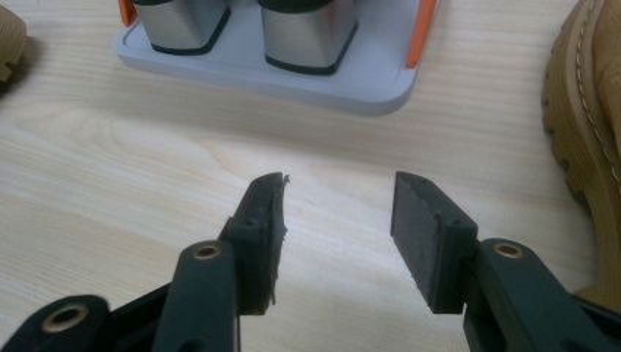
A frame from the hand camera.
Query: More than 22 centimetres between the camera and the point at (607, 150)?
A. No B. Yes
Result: A. No
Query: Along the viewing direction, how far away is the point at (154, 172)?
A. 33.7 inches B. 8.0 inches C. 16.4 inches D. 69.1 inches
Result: B. 8.0 inches
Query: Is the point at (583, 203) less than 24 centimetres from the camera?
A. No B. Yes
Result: B. Yes
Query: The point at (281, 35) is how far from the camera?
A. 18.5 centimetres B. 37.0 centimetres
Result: A. 18.5 centimetres
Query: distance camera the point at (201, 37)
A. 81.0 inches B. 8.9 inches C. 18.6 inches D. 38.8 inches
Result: B. 8.9 inches
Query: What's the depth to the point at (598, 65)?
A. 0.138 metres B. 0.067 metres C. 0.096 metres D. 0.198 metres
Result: A. 0.138 metres
